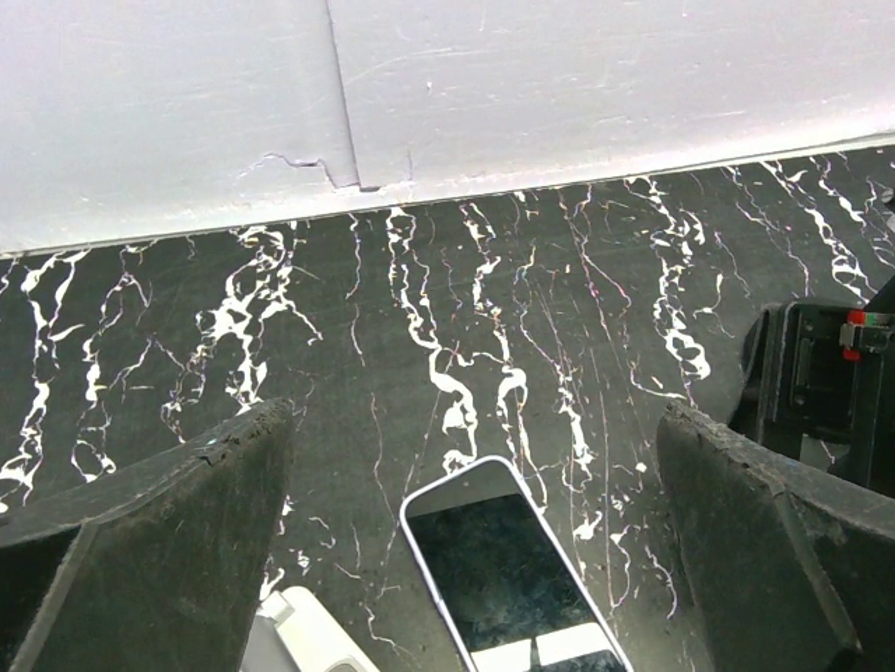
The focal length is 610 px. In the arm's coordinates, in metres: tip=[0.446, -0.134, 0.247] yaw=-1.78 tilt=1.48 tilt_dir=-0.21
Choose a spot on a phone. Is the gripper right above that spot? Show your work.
Phone: at (526, 623)
Where the gripper would land: (468, 601)
Offset right in the picture: about 0.032 m
Offset up in the picture: about -0.012 m
Picture right, in the arm's axes = (cos(yaw), sin(yaw)) = (cos(-1.78), sin(-1.78)) = (-0.208, -0.978)
Picture up, in the arm's axes = (-sin(yaw), cos(yaw)) = (0.978, -0.208)
Move = offset right * picture right + offset up * picture up = 0.032 * (-0.208, -0.978) + (-0.012) * (0.978, -0.208) = (-0.018, -0.029) m
Goal = tip + move = (0.446, -0.134) + (-0.018, -0.029) = (0.428, -0.163) m
Length of the move = sqrt((-0.018)^2 + (-0.029)^2) = 0.034 m
Lined up (within 0.02 m)? 0.034 >= 0.02, so no
